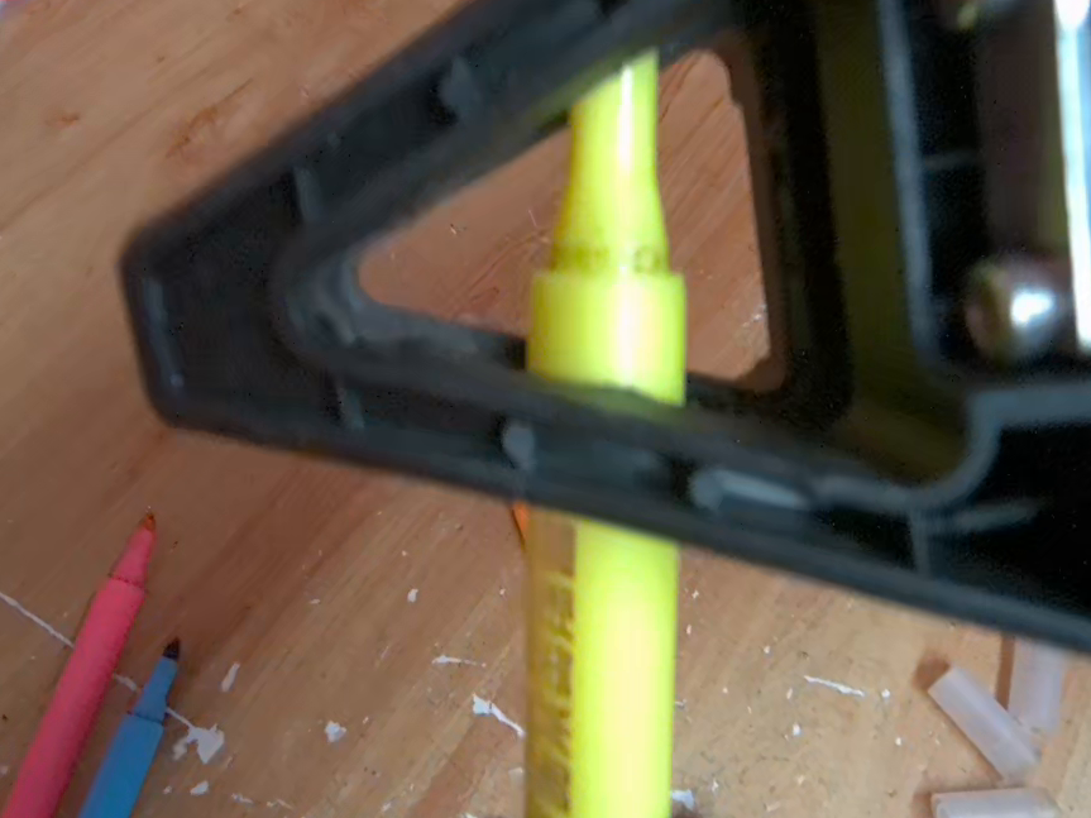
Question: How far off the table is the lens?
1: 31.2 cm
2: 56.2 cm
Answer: 1: 31.2 cm

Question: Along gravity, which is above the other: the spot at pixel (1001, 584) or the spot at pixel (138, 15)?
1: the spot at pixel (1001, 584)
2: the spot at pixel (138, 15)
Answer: 1: the spot at pixel (1001, 584)

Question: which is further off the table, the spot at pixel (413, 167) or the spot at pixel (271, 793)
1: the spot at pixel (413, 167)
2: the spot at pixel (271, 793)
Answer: 1: the spot at pixel (413, 167)

